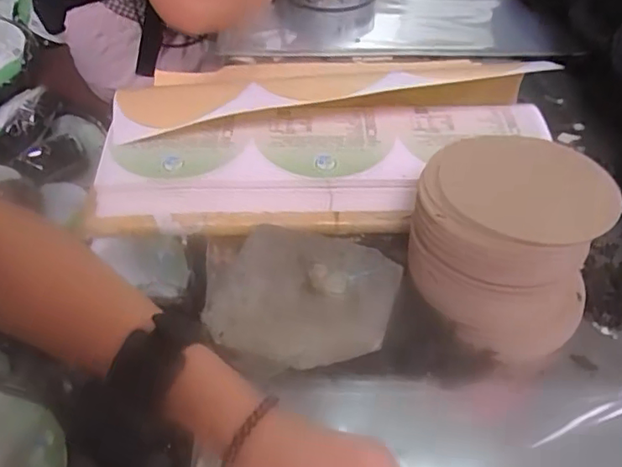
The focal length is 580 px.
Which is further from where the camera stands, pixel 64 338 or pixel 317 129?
pixel 317 129

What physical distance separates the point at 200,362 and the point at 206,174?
29.4 centimetres

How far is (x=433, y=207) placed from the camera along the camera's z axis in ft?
1.495

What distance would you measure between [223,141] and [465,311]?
1.015ft

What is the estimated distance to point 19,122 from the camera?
1021mm

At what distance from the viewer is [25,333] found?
0.339 m

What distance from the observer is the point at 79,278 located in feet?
1.112

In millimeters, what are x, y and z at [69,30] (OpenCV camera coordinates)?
(-435, -365, 1029)

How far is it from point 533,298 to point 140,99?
81.1cm

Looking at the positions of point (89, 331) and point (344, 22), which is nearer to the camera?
point (89, 331)

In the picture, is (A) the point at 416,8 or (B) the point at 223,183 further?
(A) the point at 416,8

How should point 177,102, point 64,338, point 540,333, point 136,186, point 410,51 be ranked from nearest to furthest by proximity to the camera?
point 64,338 < point 540,333 < point 136,186 < point 410,51 < point 177,102

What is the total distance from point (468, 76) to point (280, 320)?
0.319 meters

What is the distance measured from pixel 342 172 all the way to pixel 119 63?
608 millimetres

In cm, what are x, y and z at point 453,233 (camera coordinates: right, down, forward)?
(10.9, 0.0, 44.6)

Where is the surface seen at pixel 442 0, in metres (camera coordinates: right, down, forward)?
(0.243, -0.429, 1.053)

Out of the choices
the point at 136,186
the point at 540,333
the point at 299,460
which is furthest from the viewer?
the point at 136,186

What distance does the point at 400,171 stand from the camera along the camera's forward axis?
0.590 meters

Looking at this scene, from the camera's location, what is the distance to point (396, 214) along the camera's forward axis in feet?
1.915

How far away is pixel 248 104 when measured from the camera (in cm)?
60.2

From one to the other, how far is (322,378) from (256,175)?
0.717 feet

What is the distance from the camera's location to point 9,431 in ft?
1.865

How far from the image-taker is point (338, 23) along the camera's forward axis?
102.6 cm
